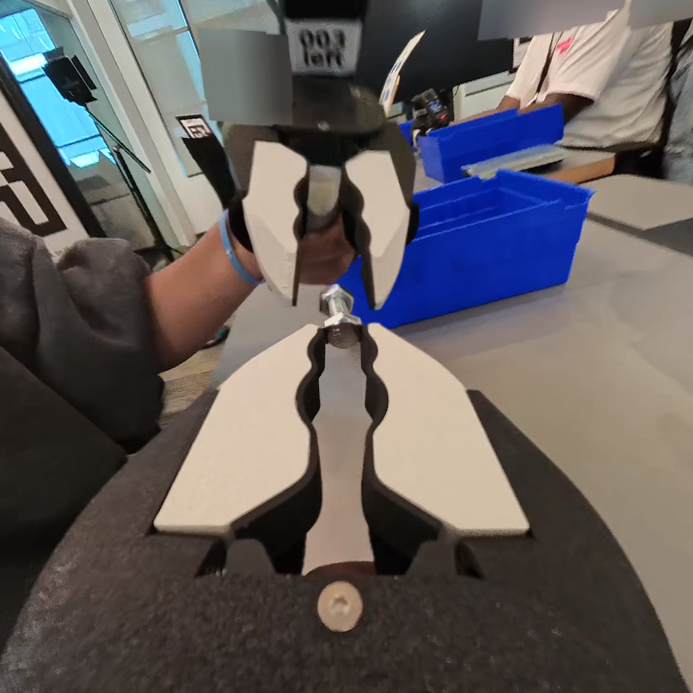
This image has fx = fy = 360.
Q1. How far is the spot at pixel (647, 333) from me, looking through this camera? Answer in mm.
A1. 331 mm.

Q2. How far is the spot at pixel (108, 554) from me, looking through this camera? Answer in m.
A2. 0.057 m.

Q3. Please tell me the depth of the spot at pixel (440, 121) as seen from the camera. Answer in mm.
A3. 1199 mm.

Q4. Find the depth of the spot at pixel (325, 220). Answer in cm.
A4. 23.5 cm.

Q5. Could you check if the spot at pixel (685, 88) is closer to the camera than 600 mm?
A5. No.

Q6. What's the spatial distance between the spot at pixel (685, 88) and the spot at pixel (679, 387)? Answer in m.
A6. 1.192 m.

